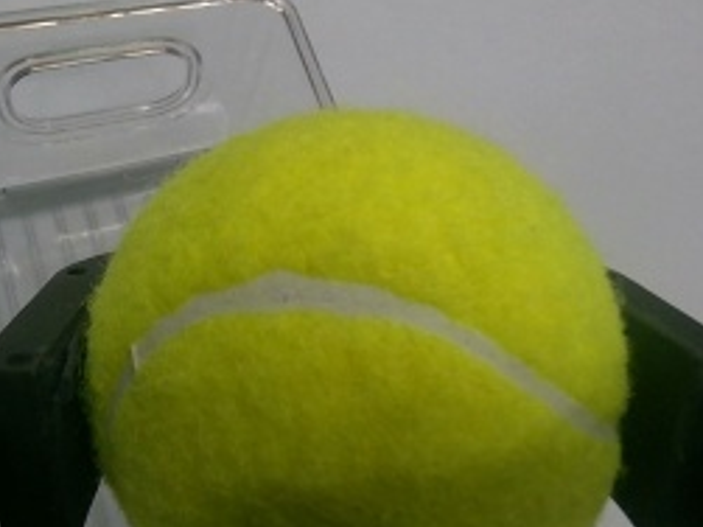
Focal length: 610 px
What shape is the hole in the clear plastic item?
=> a rounded, elongated oval
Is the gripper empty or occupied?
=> occupied
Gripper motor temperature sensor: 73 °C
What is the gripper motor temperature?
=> The gripper motor temperature is 73 °C.
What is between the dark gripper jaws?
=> a tennis ball
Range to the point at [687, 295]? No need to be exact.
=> 26 cm
